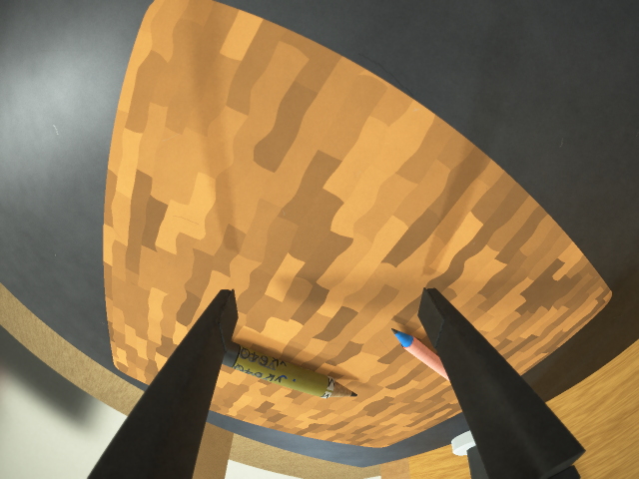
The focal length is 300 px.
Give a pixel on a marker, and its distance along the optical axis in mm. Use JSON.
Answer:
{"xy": [283, 372], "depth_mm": 186}

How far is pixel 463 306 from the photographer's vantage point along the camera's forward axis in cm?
16.0

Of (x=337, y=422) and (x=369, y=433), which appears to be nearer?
(x=337, y=422)

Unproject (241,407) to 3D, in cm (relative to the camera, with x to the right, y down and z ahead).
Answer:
(-8.0, 17.1, 26.0)

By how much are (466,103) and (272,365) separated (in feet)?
0.613

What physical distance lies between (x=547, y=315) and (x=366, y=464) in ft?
1.348

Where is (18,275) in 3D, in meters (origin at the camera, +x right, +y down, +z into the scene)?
(-0.295, 0.036, 0.180)

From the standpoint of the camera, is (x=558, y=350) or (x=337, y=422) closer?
(x=558, y=350)

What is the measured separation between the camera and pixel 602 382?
0.306m

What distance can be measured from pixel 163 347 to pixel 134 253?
9.9 centimetres

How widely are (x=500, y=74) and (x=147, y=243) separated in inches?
7.43

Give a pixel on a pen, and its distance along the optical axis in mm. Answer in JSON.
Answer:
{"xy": [420, 351], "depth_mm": 172}

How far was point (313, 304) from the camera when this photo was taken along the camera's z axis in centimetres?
16.3

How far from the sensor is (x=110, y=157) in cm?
11.6

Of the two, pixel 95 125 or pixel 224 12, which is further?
pixel 95 125

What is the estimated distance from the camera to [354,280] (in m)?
0.151

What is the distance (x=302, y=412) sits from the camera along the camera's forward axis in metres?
0.256

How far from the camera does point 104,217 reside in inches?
5.35

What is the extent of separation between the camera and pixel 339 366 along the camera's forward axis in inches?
7.87
